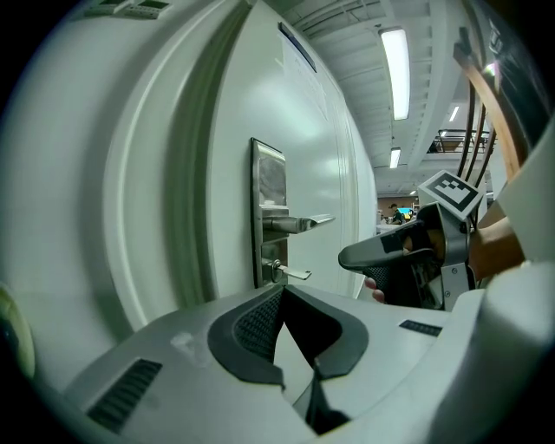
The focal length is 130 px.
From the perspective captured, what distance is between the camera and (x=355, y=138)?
107.1 cm

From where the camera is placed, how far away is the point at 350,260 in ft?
0.459

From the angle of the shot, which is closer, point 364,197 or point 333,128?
point 333,128

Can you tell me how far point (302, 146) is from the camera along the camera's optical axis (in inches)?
11.19

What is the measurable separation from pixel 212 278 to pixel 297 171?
0.245 meters

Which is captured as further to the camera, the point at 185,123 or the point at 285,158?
the point at 285,158

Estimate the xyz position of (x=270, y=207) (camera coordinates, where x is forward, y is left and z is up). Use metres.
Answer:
(0.186, 0.014, 0.020)

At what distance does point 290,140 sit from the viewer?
245mm

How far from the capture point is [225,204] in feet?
0.478

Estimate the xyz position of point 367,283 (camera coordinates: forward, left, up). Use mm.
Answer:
(138, -110, -77)

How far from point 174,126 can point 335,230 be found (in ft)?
1.741

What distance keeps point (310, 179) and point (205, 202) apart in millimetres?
254

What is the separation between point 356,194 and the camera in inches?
33.47

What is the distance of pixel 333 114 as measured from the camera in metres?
0.551

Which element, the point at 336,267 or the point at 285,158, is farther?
the point at 336,267

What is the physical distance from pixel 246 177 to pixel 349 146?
37.97 inches

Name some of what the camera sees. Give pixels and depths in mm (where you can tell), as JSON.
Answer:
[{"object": "lever", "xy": [295, 225], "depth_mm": 163}, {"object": "lock plate", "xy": [270, 173], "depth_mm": 190}, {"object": "key", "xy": [293, 274]}]

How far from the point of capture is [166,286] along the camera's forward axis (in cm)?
11.1
